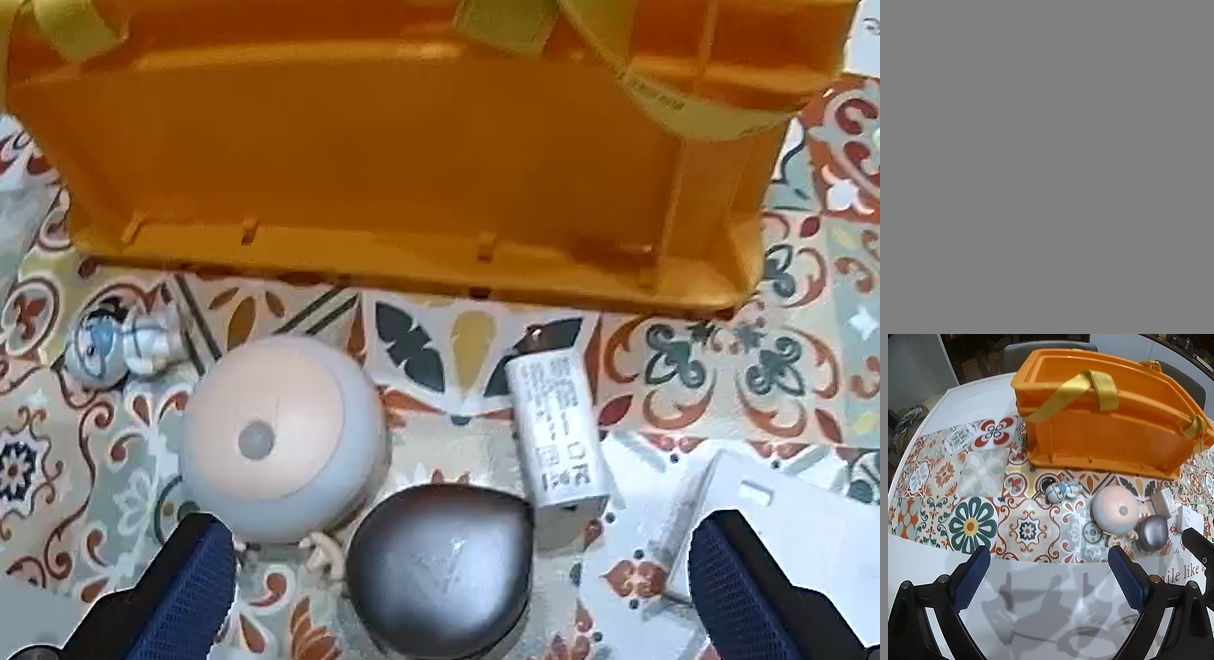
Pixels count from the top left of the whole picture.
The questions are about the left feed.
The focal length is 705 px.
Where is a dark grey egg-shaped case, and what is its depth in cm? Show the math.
Location: (441, 579)
Endpoints: (344, 570), (531, 589)
Size in the image = √((531 - 344)² + (589 - 570)²) = 188 px
Actual size ≈ 5.4 cm
Depth = focal length · actual size / size in the image = 705 · 5.4 / 188 = 20.3 cm
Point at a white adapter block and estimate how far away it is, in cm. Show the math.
Location: (560, 431)
Endpoints: (520, 445), (597, 429)
Size in the image = √((597 - 520)² + (445 - 429)²) = 79 px
Actual size ≈ 2.2 cm
Depth = focal length · actual size / size in the image = 705 · 2.2 / 79 = 19.6 cm
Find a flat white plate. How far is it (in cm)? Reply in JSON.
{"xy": [805, 545], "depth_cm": 19.1}
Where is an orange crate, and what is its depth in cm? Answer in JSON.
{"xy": [406, 124], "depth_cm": 19.8}
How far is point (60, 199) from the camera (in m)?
0.32
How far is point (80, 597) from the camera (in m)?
0.22
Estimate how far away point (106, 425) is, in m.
0.26
